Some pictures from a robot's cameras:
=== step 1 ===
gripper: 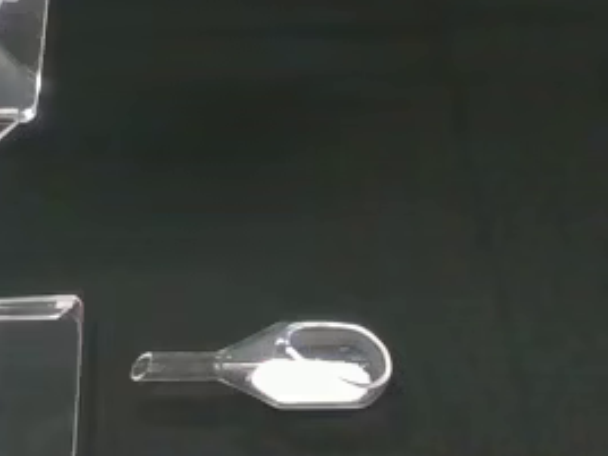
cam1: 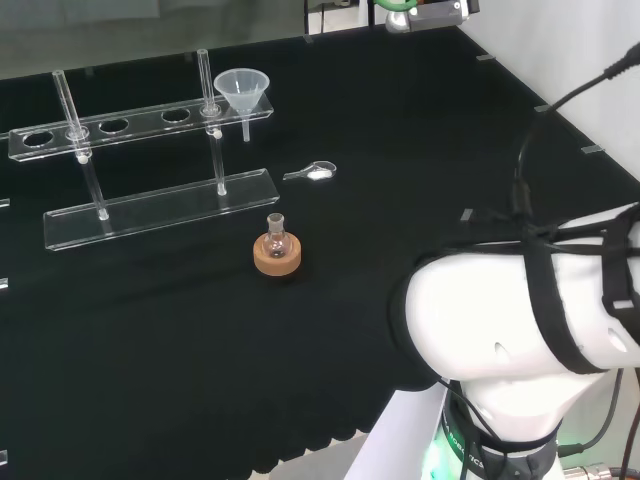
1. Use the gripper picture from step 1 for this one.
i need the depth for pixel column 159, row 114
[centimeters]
69.9 cm
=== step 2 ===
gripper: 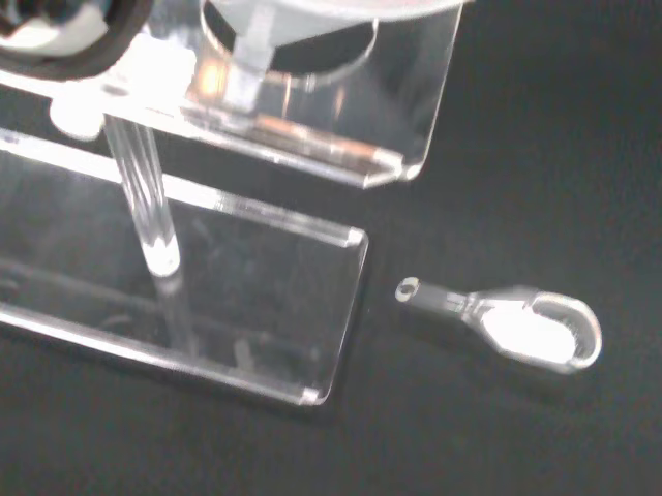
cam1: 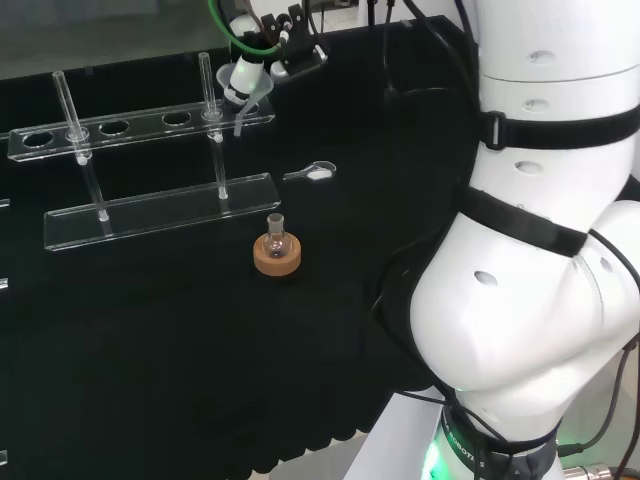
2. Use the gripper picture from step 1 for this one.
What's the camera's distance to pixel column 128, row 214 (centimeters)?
65.0 cm
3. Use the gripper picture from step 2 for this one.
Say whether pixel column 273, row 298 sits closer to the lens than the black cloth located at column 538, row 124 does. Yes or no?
yes
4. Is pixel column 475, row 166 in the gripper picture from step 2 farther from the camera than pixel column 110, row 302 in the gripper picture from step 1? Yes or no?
no
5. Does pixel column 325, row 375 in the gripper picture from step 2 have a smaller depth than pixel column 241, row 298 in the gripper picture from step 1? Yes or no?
yes
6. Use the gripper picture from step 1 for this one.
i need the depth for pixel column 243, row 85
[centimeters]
71.9 cm
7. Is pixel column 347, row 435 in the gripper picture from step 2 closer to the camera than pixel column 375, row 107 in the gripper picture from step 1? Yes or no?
yes
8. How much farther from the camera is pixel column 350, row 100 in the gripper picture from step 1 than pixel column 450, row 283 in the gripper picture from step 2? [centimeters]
37.0 cm
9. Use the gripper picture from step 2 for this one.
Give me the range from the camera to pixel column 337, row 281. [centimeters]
33.6 cm
